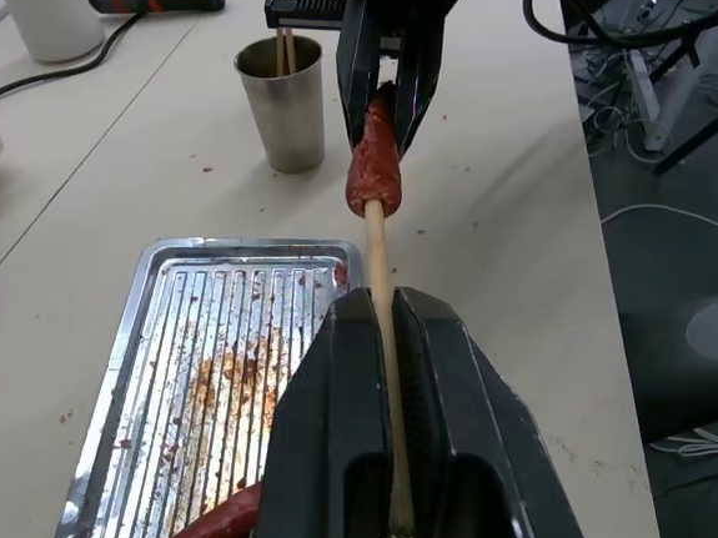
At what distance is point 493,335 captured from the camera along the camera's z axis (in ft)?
0.914

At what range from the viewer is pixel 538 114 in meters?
0.417

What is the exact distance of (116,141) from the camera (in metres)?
0.428

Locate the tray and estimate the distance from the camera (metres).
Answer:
(200,350), 0.277 metres

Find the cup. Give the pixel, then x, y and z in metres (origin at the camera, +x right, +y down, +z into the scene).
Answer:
[280, 105], at (-0.055, -0.111, 0.333)

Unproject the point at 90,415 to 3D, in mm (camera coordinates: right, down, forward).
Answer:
(-144, 78, 255)

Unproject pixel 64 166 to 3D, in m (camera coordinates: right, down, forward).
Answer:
(-0.251, -0.087, 0.408)

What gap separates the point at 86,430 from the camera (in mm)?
248

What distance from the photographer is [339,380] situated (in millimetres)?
65

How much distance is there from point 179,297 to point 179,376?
55 mm

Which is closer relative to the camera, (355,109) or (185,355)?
(355,109)

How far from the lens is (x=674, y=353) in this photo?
0.412 metres

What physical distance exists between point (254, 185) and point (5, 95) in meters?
0.325

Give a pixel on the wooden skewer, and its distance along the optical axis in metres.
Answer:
(376, 241), 0.122 metres

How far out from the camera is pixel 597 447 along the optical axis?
23.7cm

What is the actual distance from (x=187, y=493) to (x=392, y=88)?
201 mm

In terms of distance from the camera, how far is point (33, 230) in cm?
35.8

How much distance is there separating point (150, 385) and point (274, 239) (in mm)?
118

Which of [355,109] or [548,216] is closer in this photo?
[355,109]

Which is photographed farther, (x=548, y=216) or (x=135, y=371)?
(x=548, y=216)
